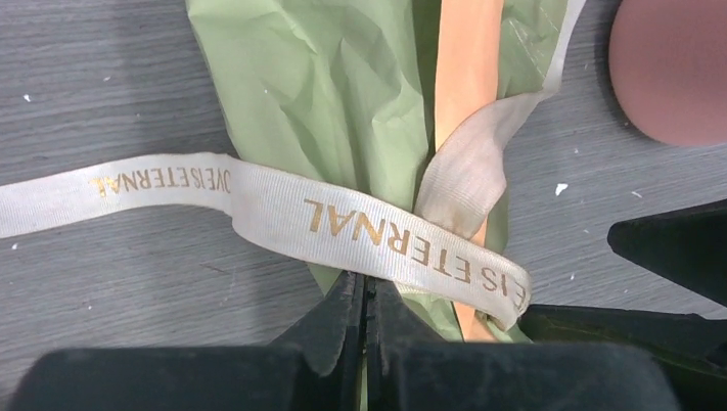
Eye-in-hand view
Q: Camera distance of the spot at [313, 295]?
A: About 257 millimetres.
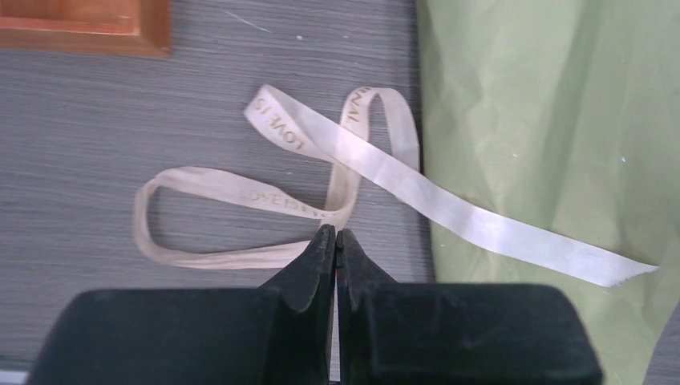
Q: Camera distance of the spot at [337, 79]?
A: About 278 millimetres.
